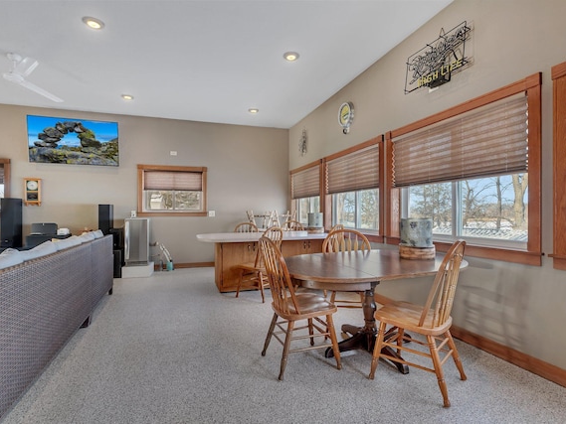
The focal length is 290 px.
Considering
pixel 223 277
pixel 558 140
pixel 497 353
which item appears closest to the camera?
pixel 558 140

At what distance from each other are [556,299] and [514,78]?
1559 mm

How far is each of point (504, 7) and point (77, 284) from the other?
4.06 m

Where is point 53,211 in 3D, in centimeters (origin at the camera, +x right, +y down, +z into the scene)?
(-410, -2, 508)

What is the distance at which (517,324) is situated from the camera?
2.14m

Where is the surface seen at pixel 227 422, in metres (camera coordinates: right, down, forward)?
(-0.30, 1.11, 1.53)

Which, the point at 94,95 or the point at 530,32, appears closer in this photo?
the point at 530,32

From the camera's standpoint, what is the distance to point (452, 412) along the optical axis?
163 centimetres

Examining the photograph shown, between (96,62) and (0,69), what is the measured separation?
1.32 m

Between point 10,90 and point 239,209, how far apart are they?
161 inches

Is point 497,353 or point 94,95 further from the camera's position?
point 94,95

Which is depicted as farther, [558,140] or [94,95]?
[94,95]

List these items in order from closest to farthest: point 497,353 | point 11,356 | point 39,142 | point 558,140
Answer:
point 11,356 < point 558,140 < point 497,353 < point 39,142

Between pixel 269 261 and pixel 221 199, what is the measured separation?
420 cm

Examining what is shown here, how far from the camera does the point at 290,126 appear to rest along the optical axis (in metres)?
6.34

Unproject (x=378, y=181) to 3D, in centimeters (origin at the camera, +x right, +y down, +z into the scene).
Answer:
(117, -38, 363)

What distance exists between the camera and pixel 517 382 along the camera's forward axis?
1.92 metres

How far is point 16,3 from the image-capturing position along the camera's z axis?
251 cm

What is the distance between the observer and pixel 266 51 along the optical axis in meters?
3.33

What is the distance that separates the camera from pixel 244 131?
20.3 ft

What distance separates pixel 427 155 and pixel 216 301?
289 centimetres

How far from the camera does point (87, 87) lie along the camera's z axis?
13.8 ft

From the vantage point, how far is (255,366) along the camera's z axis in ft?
6.82
